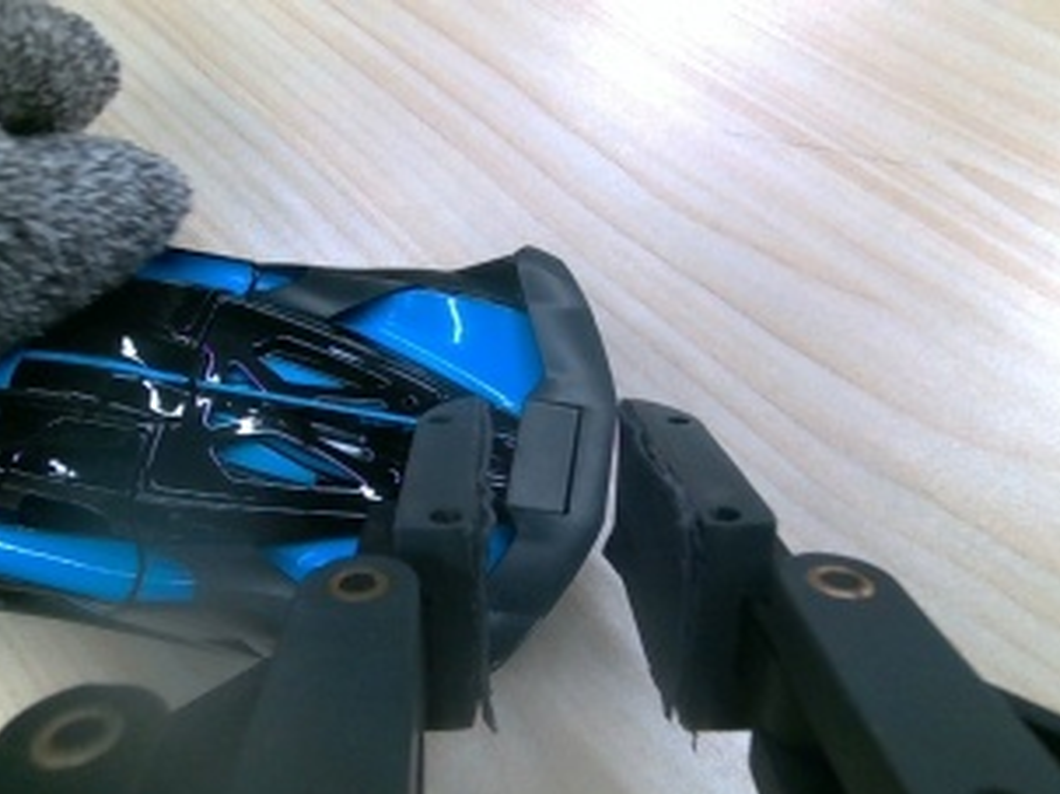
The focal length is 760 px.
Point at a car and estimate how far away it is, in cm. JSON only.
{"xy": [155, 466], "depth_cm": 9.5}
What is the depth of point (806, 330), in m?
0.157
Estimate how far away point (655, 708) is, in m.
0.124
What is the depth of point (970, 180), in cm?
17.5
